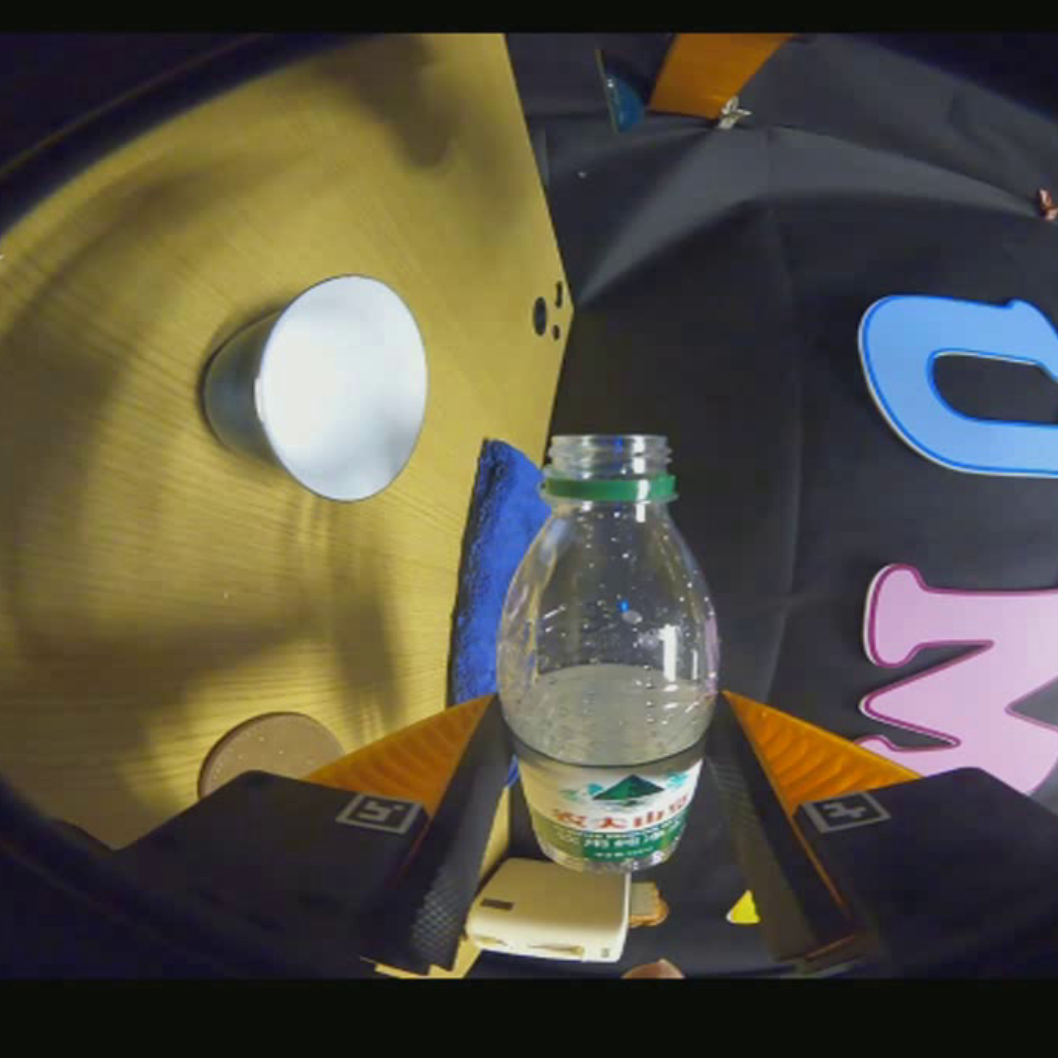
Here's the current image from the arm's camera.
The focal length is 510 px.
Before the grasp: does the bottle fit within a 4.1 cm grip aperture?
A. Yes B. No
B. No
